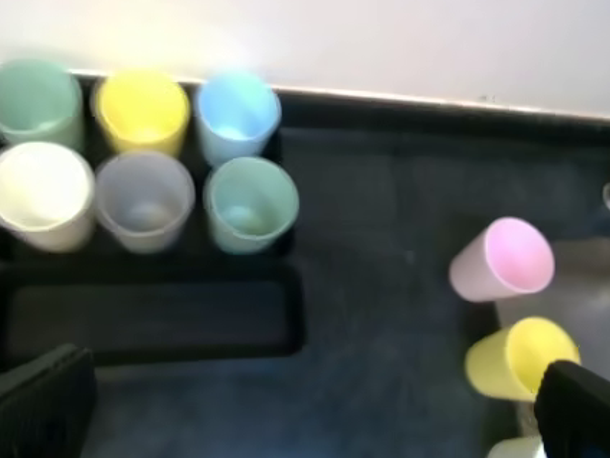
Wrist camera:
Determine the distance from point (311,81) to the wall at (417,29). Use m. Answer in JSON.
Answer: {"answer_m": 0.112}
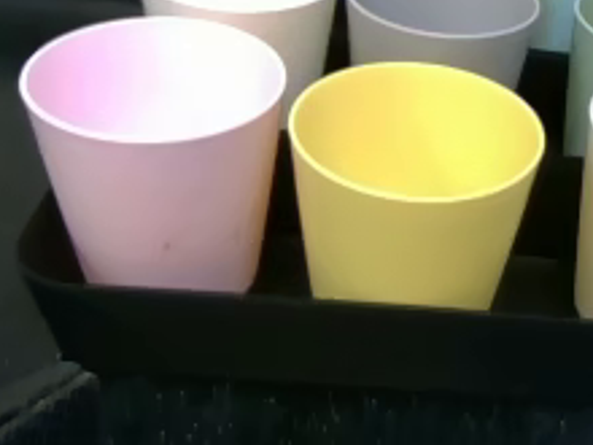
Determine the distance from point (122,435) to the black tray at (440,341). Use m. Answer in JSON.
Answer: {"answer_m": 0.101}
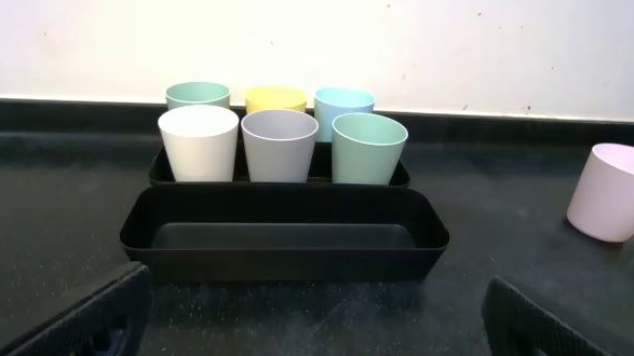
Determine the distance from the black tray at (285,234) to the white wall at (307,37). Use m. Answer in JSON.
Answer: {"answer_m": 0.272}
